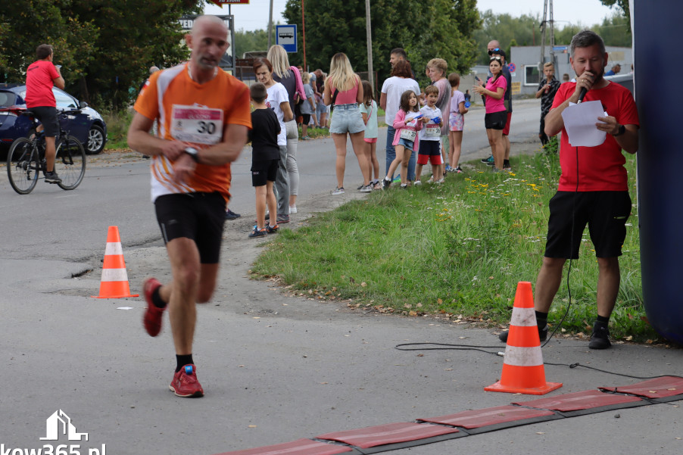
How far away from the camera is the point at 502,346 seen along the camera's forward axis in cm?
617

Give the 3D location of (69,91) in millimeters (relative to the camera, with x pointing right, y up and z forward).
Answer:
(-9192, 4602, 30756)

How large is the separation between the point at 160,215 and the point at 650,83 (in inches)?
126

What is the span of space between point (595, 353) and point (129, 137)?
324cm

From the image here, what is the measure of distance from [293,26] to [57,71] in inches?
762

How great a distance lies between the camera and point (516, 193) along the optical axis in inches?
427

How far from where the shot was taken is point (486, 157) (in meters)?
19.2

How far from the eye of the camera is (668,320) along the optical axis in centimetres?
585

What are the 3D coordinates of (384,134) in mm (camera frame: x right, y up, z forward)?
(1328, 2893, 28458)

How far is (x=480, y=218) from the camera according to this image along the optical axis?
908 cm

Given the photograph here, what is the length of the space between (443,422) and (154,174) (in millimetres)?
2017

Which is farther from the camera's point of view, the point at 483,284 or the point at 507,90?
the point at 507,90

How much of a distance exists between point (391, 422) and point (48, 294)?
13.7 ft

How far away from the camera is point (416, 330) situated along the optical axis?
670 cm

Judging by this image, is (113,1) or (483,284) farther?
(113,1)

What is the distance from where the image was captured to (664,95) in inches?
228

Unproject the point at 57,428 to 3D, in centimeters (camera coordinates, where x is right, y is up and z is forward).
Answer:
(-135, -96, 436)

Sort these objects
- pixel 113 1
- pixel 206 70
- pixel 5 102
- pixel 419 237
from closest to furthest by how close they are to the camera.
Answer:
pixel 206 70 < pixel 419 237 < pixel 5 102 < pixel 113 1

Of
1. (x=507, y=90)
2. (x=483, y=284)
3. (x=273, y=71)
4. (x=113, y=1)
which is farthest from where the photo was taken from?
(x=113, y=1)

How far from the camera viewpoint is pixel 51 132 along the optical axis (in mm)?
13705

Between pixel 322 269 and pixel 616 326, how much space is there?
9.75ft

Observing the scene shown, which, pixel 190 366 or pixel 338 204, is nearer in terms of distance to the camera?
pixel 190 366

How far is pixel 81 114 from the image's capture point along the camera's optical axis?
21.5 meters
